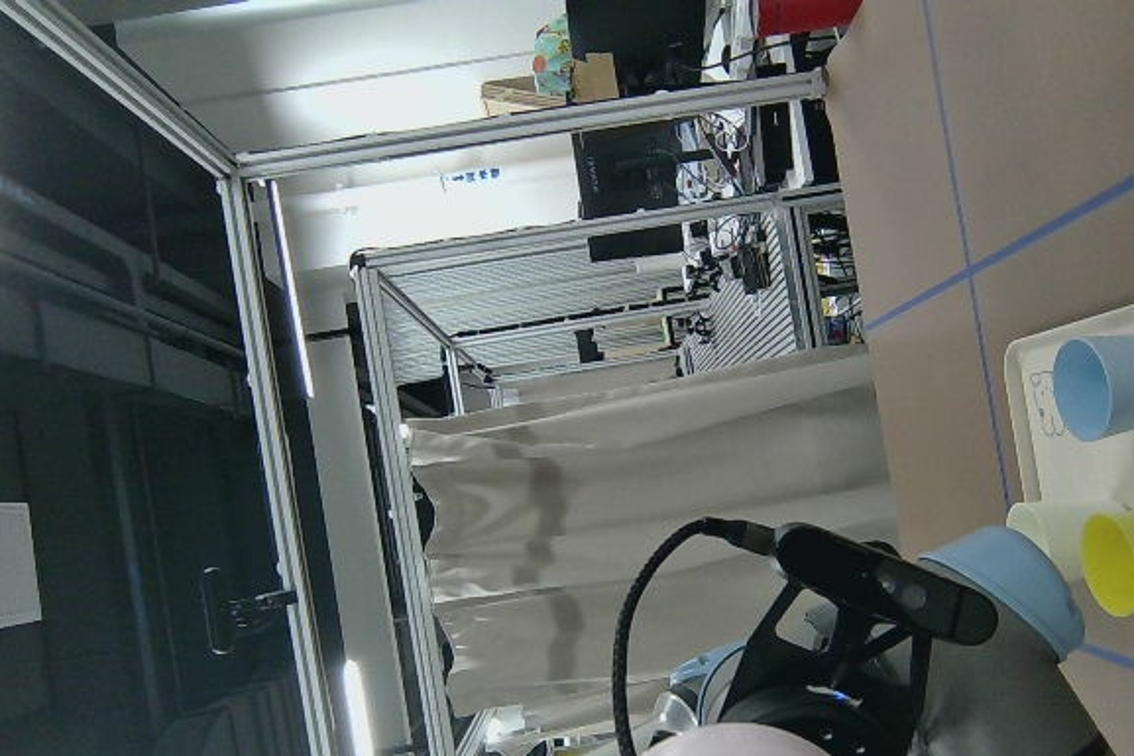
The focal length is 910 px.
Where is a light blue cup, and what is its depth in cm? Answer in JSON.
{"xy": [1121, 381], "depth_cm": 62.1}
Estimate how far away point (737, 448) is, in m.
1.99
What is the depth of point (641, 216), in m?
2.02
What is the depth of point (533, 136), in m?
1.39
